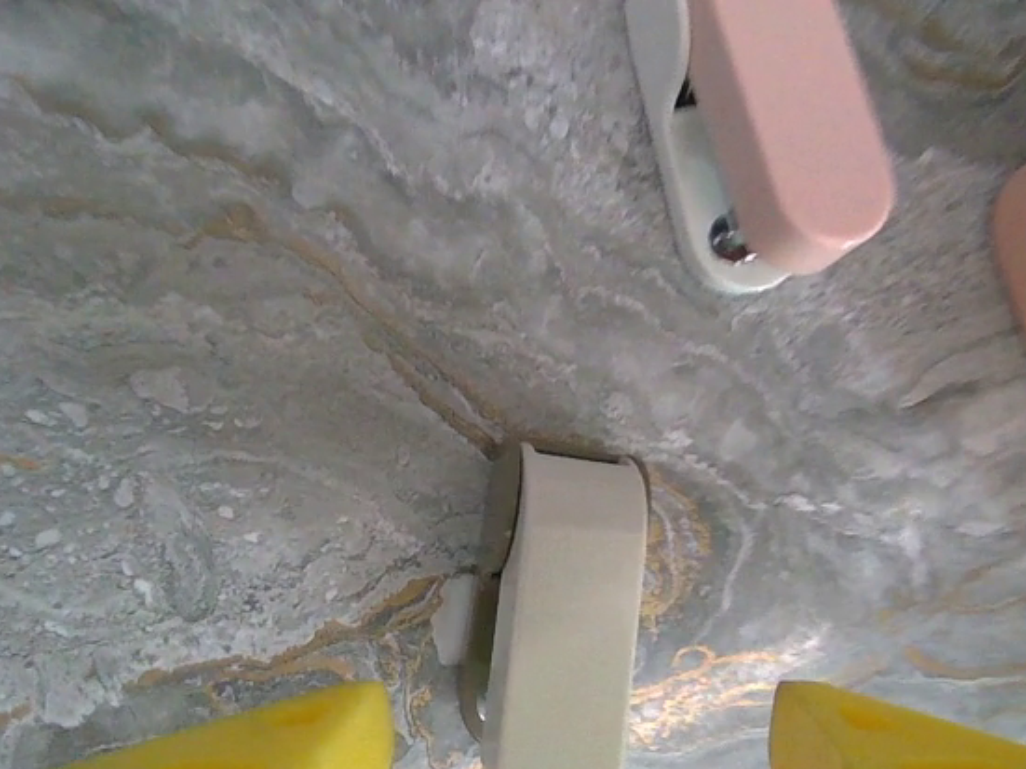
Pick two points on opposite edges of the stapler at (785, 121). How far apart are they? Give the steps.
Actual size ≈ 4.2 cm
Edges: (657, 154), (868, 101)
Size in the image = √((868 − 657)² + (154 − 101)²) = 218 px
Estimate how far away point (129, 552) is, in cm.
13.9
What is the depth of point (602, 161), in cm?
15.0
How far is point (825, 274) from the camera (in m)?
0.163
